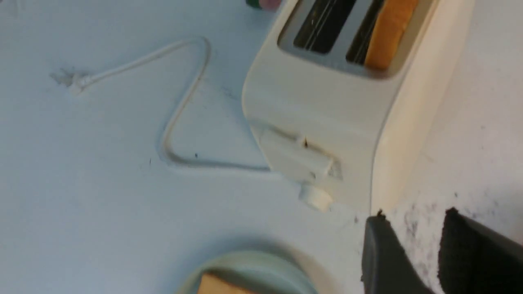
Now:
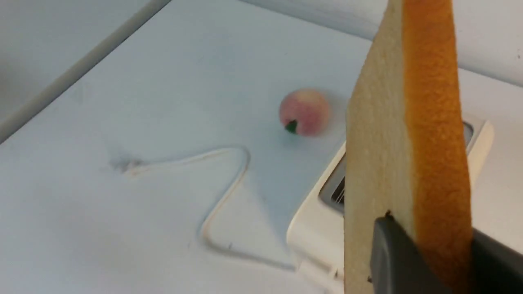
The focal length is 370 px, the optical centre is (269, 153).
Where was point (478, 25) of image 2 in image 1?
out of view
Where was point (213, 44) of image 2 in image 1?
out of view
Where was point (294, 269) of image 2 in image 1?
[268, 169]
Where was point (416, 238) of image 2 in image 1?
on the gripper
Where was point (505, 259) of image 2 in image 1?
on the gripper
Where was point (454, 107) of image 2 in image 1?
moved
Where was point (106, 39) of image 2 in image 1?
out of view
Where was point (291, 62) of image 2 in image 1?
out of view
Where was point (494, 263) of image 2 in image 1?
on the gripper
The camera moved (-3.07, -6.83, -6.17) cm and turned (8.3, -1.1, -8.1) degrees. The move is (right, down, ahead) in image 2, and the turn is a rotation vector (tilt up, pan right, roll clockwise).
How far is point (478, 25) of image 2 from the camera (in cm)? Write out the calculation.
Same point in image 1: out of view, so can't triangulate
Depth ≈ 55.2 cm
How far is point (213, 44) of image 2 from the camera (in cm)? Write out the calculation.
Same point in image 1: out of view, so can't triangulate
Depth ≈ 78.8 cm
